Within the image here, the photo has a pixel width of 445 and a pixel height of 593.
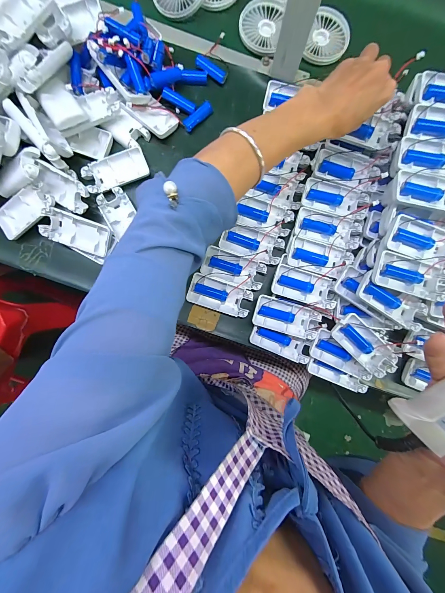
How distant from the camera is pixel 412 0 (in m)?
0.42

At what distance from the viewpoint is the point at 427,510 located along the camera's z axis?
21.8 centimetres

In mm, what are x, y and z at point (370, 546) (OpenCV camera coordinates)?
(110, 185, 178)

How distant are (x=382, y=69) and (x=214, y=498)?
41.8 centimetres

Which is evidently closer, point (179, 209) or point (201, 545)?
point (201, 545)

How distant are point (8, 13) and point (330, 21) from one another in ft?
1.50

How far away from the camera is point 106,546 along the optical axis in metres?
0.10

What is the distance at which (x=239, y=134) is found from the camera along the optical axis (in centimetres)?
21.9

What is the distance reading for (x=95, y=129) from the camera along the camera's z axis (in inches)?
14.15

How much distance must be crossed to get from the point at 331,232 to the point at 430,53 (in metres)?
0.42

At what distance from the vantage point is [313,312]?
351 mm

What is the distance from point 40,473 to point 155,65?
0.46 meters

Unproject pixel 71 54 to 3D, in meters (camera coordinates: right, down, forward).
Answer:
(-0.207, -0.333, 0.331)

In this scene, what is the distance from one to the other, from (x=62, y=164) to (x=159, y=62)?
0.655 feet

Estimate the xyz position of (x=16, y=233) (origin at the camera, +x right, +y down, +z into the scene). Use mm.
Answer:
(-302, -92, 352)

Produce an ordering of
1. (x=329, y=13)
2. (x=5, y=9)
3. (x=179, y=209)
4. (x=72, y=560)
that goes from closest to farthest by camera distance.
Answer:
(x=72, y=560) < (x=179, y=209) < (x=5, y=9) < (x=329, y=13)

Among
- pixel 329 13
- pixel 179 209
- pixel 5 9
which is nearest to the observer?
pixel 179 209

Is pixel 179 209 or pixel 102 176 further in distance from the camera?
pixel 102 176

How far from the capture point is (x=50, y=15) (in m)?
0.31

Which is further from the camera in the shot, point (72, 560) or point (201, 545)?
point (201, 545)

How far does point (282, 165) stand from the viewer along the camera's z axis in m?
0.37

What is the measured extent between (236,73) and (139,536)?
530 millimetres

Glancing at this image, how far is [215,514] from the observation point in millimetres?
142
